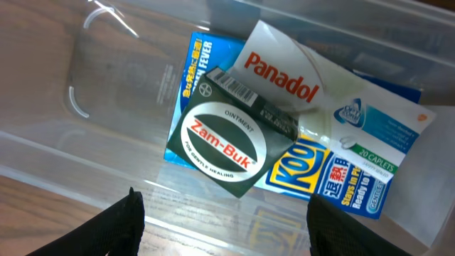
> how much do i slide the jaws over and up or down so they're lined up on the dark green Zam-Buk box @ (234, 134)
No need to be exact. Reply in plain English.
You'd go 5 mm right and 13 mm up.
> Along the gripper's pointing direction, how far is the fingertip plane from the white carton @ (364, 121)? No need to be exact. Reply in plain English.
The white carton is 60 mm ahead.
> How much further along its pointing direction must the tool tip go to reach the level of the dark green Zam-Buk box? No need to be exact. Reply in plain English.
About 45 mm along the axis.
> State whether the white carton appears left or right of the gripper. Reply in plain English.
Easy: right.
